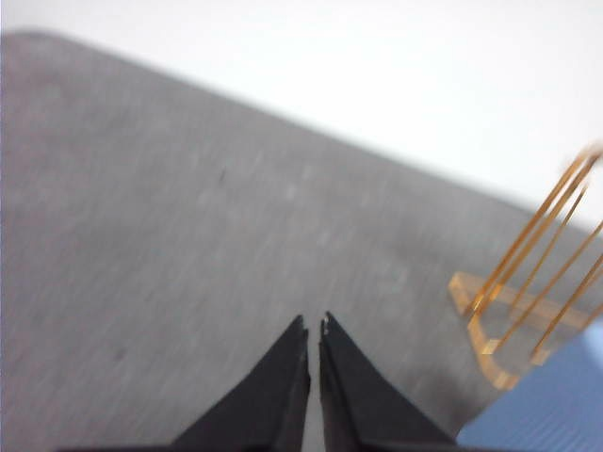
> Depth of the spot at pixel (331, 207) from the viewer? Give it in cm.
44.5 centimeters.
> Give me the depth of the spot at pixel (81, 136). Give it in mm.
399 millimeters.
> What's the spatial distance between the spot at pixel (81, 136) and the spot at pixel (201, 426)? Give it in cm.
39.7 centimeters.
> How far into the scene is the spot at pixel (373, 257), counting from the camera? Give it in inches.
15.5 inches.
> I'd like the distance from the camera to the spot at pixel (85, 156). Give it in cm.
37.4 centimeters.
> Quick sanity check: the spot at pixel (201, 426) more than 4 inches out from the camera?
No.
